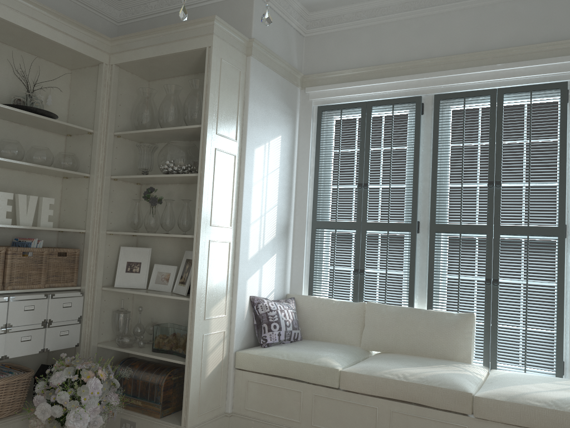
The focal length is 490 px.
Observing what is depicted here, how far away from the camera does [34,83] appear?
3.57 meters

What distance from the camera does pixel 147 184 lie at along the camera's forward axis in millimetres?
3900

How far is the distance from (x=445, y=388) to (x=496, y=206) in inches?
52.6

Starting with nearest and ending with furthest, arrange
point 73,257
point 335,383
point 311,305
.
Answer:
point 335,383, point 73,257, point 311,305

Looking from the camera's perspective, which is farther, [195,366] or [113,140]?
[113,140]

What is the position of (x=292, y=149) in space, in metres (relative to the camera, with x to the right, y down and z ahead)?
(0.06, -0.54, 4.12)

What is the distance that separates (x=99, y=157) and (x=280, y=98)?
4.78 feet

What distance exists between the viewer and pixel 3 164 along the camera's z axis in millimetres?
3196

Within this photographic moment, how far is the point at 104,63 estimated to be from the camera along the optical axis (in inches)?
144

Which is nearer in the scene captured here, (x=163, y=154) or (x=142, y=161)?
(x=163, y=154)

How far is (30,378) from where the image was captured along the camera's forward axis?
3.21 meters

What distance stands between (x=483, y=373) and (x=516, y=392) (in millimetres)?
515

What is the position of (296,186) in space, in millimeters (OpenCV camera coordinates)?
(102, -234, 4191)

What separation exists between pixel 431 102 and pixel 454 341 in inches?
68.9

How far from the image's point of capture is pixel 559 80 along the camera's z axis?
10.9 feet

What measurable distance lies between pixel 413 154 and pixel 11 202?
291 centimetres

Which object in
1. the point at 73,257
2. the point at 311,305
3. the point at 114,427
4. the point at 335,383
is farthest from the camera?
the point at 311,305

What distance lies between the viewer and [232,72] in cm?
342

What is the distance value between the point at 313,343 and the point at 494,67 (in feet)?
7.78

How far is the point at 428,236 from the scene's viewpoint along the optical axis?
144 inches

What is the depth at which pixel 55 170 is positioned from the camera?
11.0 feet

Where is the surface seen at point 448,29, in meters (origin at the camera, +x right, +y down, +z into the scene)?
(1.22, -1.38, 3.69)

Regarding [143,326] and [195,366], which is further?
[143,326]
